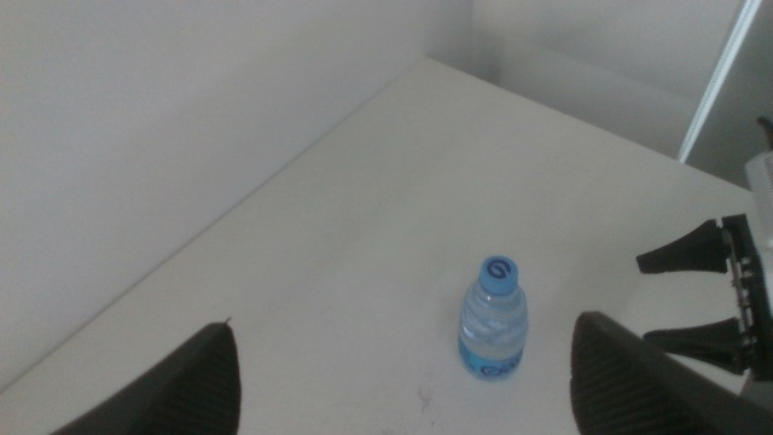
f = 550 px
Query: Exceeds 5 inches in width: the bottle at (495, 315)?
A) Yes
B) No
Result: B)
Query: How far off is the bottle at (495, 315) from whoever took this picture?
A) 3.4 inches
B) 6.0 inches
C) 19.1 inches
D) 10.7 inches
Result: C)
